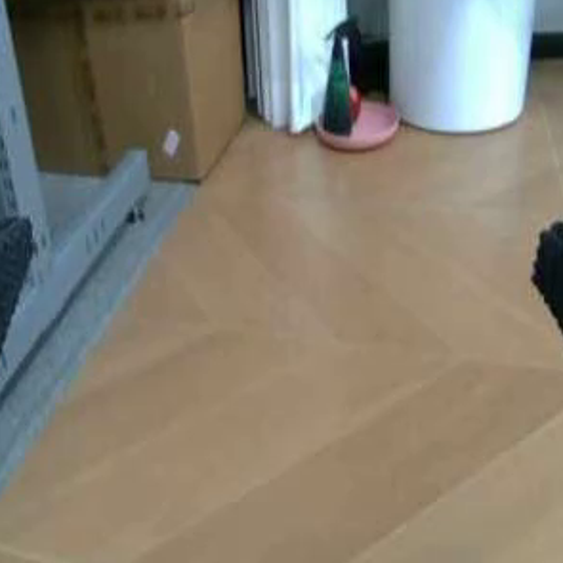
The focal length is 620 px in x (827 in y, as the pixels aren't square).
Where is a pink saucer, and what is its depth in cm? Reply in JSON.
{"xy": [376, 126], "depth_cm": 158.0}
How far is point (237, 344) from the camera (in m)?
1.024
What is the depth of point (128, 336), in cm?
107.0
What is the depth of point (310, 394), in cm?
91.6
